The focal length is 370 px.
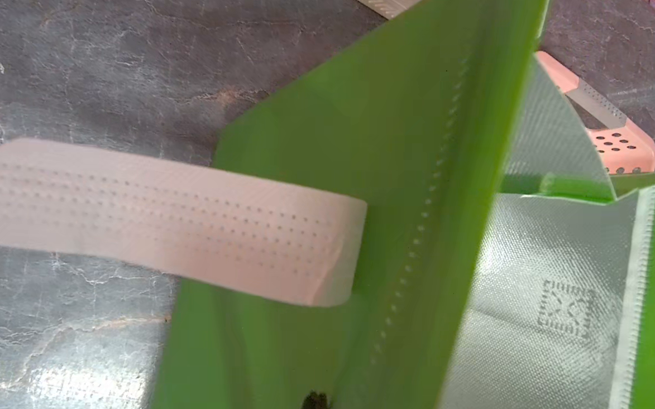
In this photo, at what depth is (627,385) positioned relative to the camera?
0.212 meters

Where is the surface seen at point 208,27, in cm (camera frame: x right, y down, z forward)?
(-9.3, -13.0, 29.2)

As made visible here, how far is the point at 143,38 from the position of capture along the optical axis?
0.275 m

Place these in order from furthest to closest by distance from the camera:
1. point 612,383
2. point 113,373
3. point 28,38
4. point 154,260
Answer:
point 113,373, point 28,38, point 612,383, point 154,260

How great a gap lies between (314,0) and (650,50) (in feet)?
1.680

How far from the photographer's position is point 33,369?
0.258 meters

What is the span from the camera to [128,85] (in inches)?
10.75

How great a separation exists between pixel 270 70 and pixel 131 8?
108mm

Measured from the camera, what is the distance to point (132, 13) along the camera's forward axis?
27.2 centimetres

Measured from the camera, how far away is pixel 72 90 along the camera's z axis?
0.259 meters

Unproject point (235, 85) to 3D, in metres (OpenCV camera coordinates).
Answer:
(-0.074, -0.091, 0.303)

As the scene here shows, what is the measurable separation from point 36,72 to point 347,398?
0.287 metres

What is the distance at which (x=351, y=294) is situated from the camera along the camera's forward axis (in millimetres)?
102

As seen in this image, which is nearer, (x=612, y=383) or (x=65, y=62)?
(x=612, y=383)

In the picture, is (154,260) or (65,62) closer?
(154,260)

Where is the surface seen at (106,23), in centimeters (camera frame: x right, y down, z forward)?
(-15.7, -12.1, 26.5)

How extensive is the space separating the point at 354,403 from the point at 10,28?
1.005 feet

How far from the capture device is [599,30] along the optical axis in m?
0.480

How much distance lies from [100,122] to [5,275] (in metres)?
0.113

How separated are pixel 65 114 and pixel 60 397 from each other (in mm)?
185

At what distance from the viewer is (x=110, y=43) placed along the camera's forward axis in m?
0.267

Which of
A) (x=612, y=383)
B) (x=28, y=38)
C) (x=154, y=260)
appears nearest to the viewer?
(x=154, y=260)
